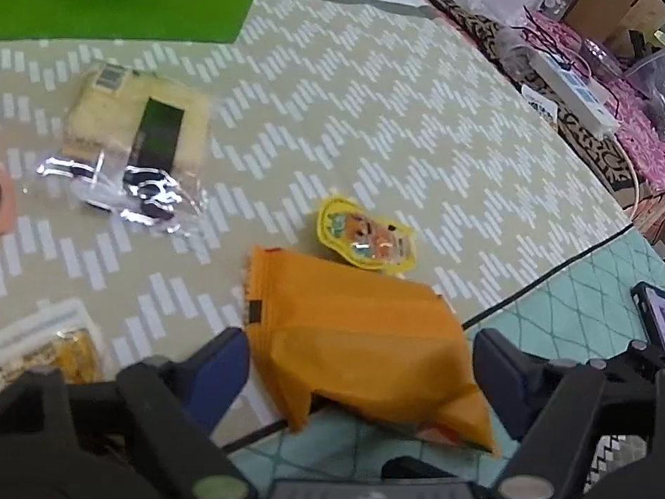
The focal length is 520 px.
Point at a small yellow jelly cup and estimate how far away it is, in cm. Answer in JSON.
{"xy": [366, 232], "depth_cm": 21.2}
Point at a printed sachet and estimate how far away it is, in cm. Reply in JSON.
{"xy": [9, 364], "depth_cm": 11.8}
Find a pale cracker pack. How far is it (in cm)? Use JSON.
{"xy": [138, 124], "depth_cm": 18.4}
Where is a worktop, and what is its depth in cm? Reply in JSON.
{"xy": [431, 110], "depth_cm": 34.6}
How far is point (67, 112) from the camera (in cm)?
18.8
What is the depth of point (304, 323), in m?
0.16
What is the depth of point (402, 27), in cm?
42.5
